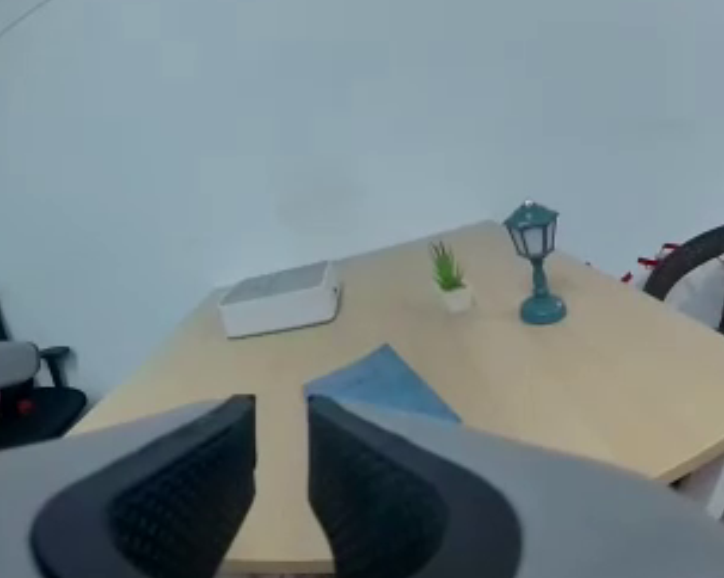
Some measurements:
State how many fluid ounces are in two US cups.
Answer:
Two US cups contain 16 US fluid ounces.
At what distance from the camera does the spot at (445, 373) appear? Answer in a sentence.
Answer:
That's 20.8 inches.
Distance of the point at (383, 378) from camera < 10 inches? True or false?
Answer:
False
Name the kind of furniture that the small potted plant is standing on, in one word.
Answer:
Table
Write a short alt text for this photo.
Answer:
Gripper above a sparsely set table
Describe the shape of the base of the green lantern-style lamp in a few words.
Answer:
Round and disc-like
